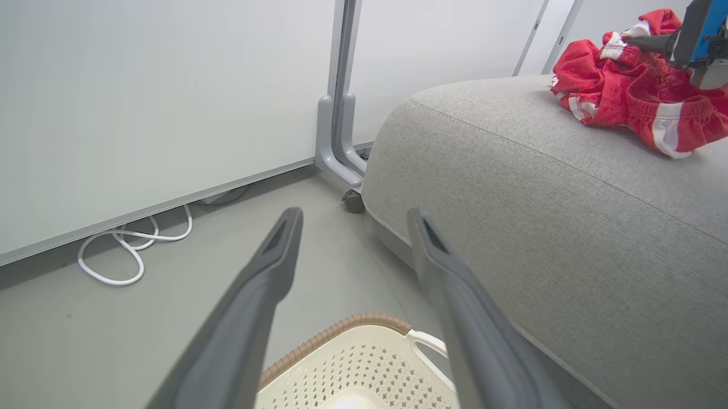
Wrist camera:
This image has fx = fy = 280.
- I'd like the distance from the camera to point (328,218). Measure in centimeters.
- 69.1 cm
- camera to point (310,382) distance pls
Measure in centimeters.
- 31.1 cm
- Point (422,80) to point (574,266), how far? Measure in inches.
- 30.3 in
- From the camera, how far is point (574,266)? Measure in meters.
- 0.298 m
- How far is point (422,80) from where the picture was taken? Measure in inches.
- 36.0 in
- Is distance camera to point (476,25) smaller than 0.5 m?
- No
